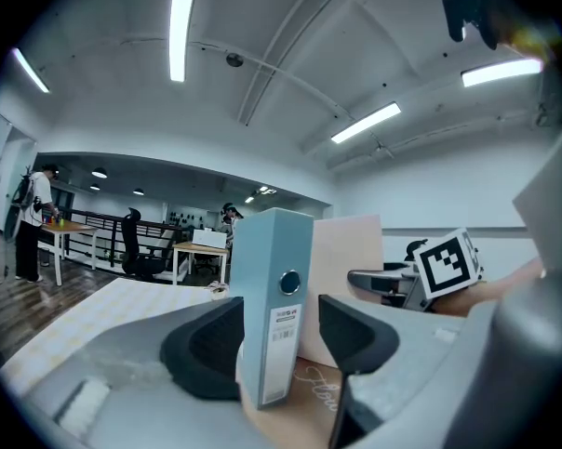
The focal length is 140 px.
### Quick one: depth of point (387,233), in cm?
247.9 cm

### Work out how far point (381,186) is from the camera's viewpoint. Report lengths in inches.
102.5 in

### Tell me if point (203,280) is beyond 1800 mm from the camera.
yes

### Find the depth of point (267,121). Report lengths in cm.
256.9 cm

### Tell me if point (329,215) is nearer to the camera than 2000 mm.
no

